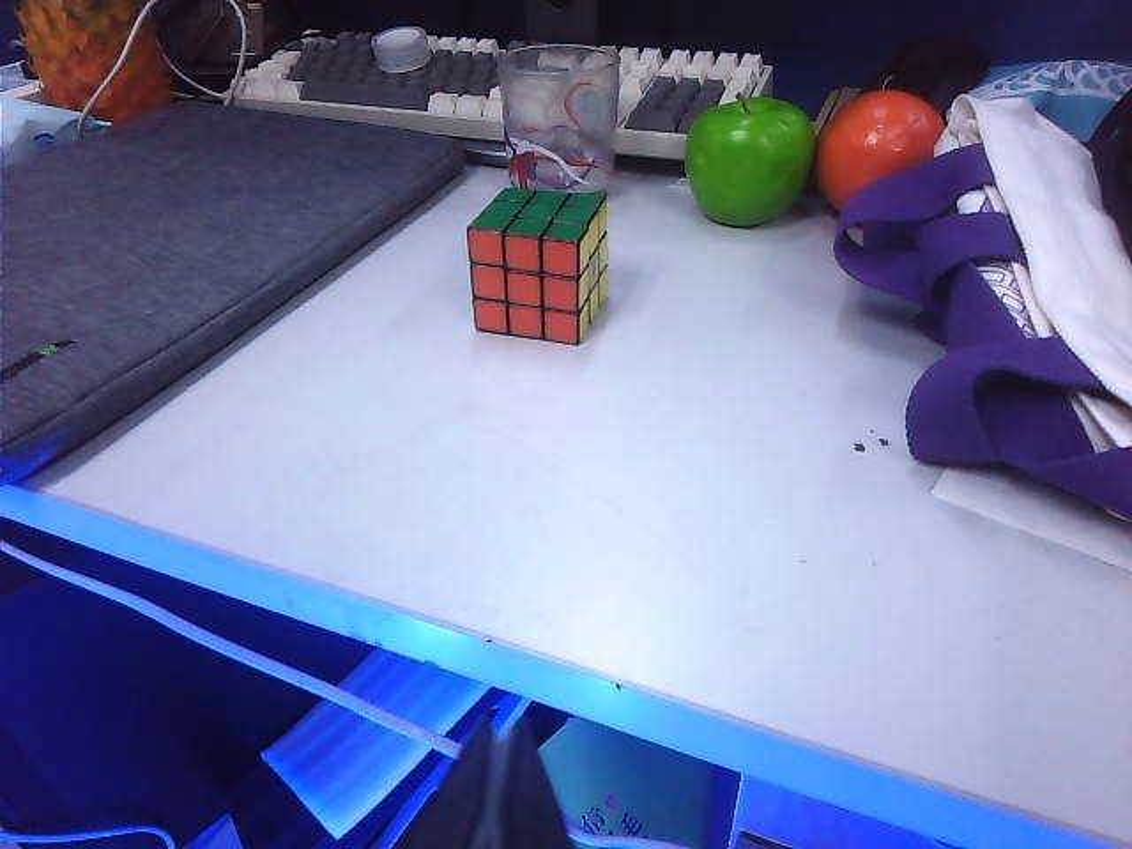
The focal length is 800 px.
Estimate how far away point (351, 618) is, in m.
0.282
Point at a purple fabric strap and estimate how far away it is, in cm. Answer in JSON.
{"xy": [993, 402], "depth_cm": 30.7}
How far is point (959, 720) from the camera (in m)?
0.241
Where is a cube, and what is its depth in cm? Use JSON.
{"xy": [536, 243], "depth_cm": 38.3}
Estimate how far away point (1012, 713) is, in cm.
24.3
